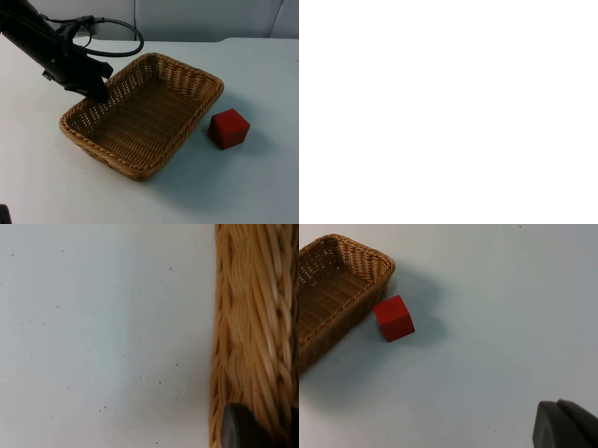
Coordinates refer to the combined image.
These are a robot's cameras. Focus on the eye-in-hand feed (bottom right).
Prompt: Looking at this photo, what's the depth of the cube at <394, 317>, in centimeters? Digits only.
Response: 44.8

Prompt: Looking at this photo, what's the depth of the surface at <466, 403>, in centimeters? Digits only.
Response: 40.7

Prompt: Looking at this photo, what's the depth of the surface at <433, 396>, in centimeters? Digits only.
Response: 41.8

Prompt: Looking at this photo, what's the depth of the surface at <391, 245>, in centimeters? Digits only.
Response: 63.9

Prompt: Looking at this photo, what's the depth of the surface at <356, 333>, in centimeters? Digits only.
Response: 50.1

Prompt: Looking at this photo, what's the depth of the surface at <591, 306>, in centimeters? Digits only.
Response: 48.6

